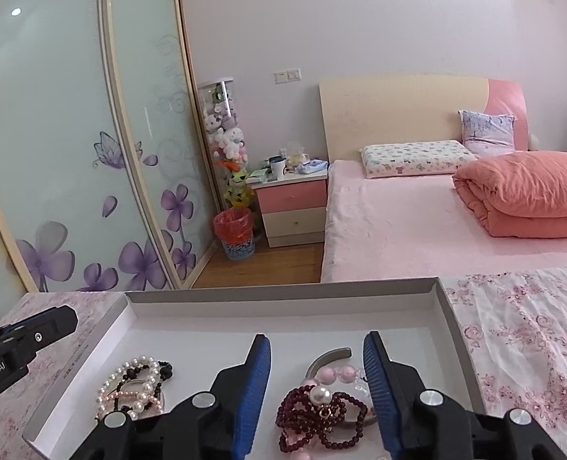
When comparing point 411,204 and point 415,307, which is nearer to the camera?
point 415,307

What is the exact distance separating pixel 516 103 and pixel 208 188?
2.35 m

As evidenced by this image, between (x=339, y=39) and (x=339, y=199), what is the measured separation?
1204mm

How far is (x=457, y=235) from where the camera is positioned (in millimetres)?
929

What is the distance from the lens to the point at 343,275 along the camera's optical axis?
2.817 feet

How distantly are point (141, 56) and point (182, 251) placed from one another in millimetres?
1221

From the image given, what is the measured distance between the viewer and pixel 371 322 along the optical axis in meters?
0.24

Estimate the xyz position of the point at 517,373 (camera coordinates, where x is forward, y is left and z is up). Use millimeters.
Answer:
(154, -168, -101)

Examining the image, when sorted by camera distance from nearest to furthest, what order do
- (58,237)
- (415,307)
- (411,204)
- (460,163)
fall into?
(415,307) < (58,237) < (411,204) < (460,163)

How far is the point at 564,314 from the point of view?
181 mm

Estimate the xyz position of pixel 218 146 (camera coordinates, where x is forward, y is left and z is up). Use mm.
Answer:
(1997, 447, 574)

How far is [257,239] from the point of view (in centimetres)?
214.6

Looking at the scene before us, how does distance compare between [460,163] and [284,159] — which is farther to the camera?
[284,159]

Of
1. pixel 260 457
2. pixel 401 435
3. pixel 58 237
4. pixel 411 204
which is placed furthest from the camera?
pixel 411 204

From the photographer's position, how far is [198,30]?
1846 mm

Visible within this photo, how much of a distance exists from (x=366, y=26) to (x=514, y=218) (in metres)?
1.61

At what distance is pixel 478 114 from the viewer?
1597 millimetres

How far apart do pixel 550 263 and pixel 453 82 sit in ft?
4.95

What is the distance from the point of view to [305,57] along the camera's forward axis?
184.0 centimetres

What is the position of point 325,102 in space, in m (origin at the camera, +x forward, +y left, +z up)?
(1.883, -0.255, 0.848)

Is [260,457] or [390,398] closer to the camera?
[390,398]

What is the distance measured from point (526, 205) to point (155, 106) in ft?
6.13

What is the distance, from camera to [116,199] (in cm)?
129.8
